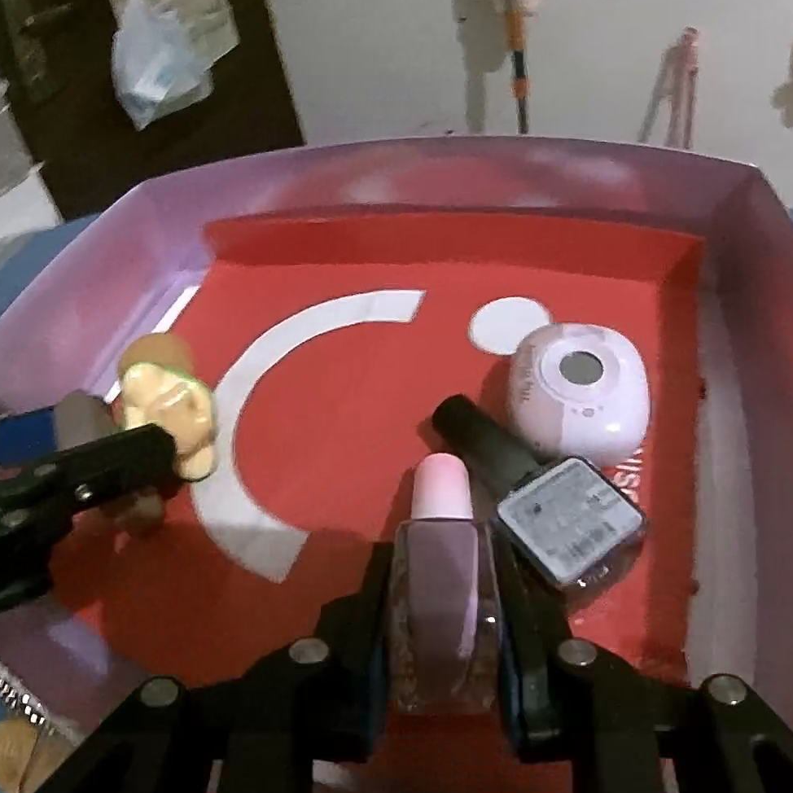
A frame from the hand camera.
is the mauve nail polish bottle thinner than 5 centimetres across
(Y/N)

Y

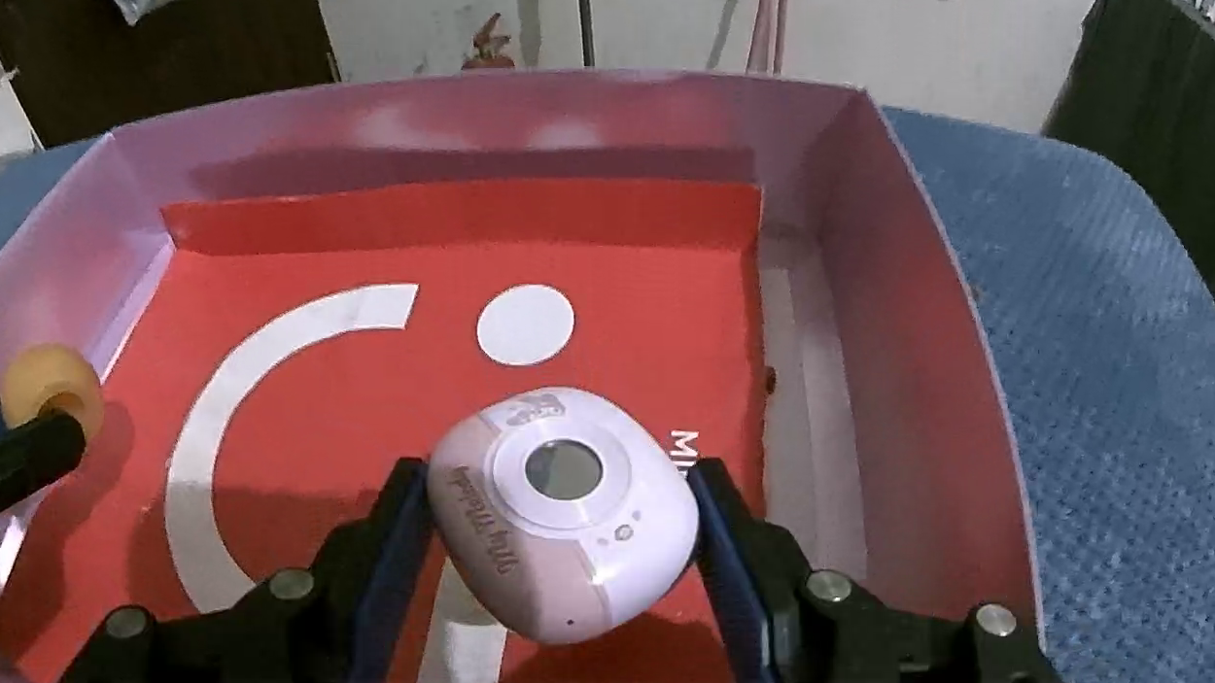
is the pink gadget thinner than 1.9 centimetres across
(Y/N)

N

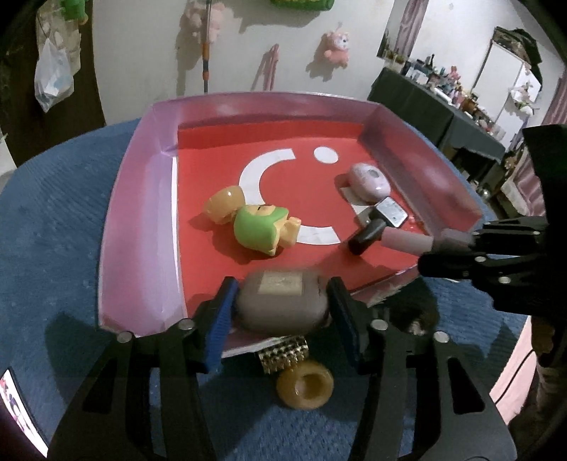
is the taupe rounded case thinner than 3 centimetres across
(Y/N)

N

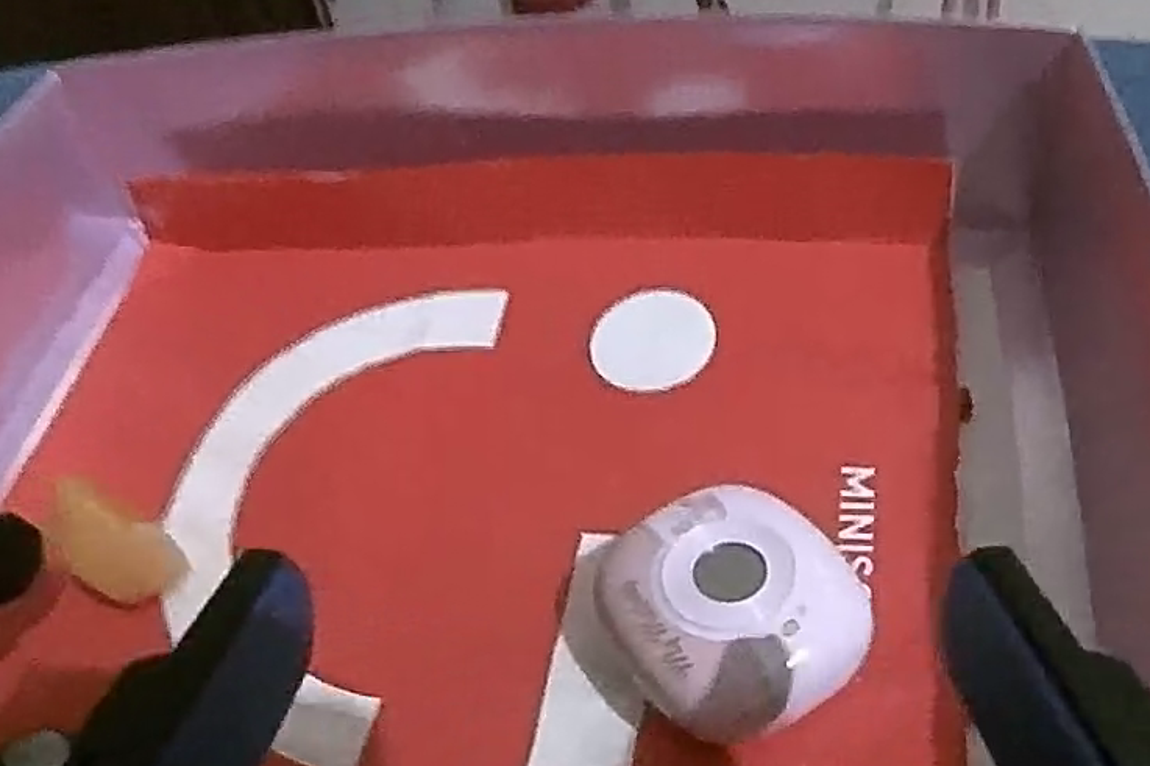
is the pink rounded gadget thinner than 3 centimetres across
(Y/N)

N

